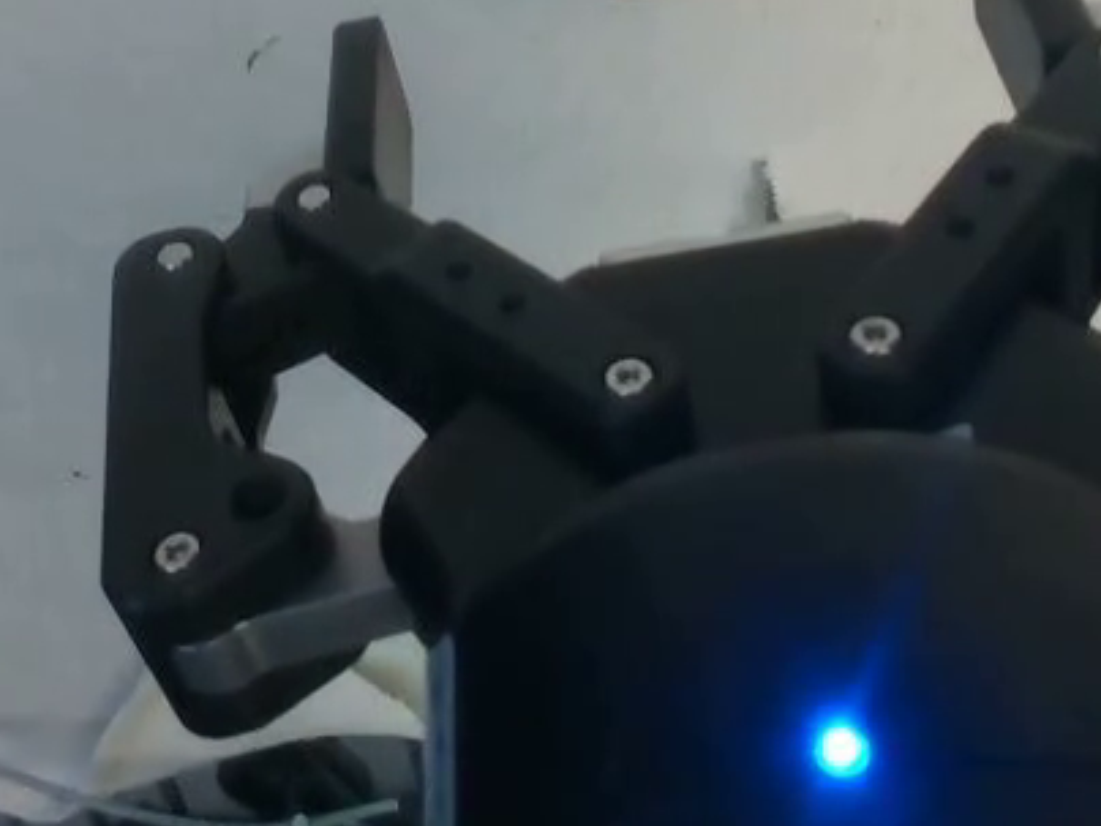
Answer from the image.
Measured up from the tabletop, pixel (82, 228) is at 0.0 in.
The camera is 15.7 in above the tabletop.
